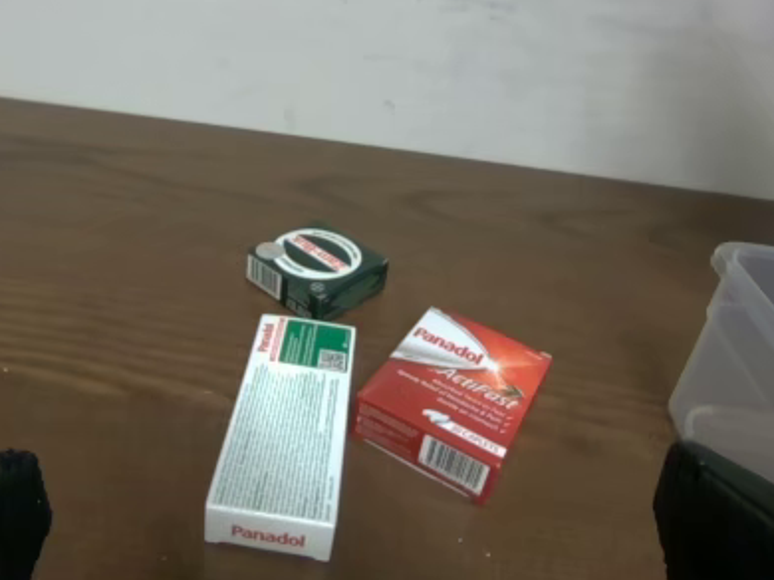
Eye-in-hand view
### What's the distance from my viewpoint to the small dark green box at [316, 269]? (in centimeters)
Around 38.2 cm.

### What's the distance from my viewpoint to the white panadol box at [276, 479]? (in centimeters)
Around 25.7 cm.

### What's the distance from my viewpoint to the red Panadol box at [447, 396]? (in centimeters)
Around 30.1 cm.

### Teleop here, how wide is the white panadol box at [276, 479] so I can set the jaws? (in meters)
Probably around 0.049 m.

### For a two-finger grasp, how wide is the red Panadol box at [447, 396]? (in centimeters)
Maybe 6.7 cm.

